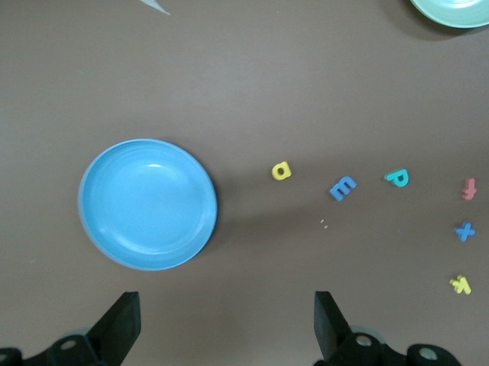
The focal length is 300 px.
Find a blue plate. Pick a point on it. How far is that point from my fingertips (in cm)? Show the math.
Where the fingertips would meet: pixel (228, 298), depth ≈ 16.4 cm
Blue plate: pixel (148, 202), depth ≈ 44.5 cm
Ahead = object depth - fingertip depth = 44.5 - 16.4 = 28.1 cm
Right of the fingertips ≈ -13.8 cm
Down from the fingertips ≈ -3.8 cm
Distance = √(ahead² + right² + down²) = √(28.1² + (-13.8)² + (-3.8)²) = 31.5 cm
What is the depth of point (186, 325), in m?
0.495
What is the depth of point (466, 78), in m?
0.423
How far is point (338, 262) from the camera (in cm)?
47.7
